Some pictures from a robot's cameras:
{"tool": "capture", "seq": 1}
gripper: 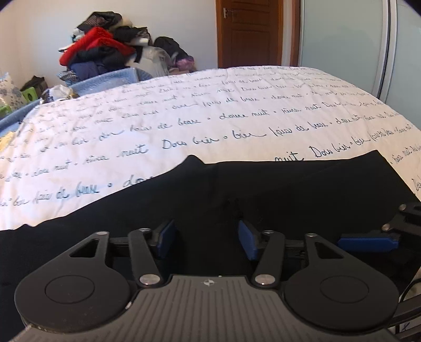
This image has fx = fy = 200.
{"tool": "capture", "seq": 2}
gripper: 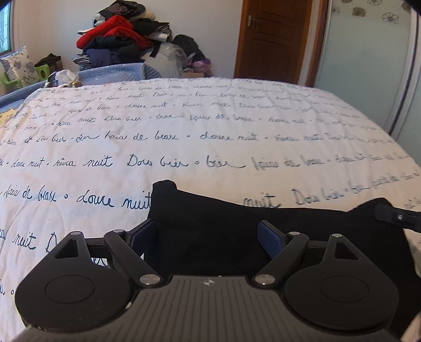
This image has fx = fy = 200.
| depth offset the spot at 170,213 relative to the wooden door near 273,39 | -171.5 centimetres |
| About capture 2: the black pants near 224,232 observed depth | 15.5 centimetres |
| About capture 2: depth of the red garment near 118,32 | 116.2 centimetres |
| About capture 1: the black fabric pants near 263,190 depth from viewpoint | 18.4 centimetres |
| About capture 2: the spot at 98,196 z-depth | 19.4 centimetres |
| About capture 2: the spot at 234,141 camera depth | 29.3 centimetres |
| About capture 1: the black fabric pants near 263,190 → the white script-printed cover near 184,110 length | 24.5 centimetres |
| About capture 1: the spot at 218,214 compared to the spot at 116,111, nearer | the spot at 218,214 |
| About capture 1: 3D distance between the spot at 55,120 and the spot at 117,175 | 39.1 centimetres |
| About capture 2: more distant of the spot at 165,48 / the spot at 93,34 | the spot at 165,48 |
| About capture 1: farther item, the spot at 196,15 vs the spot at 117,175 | the spot at 196,15 |
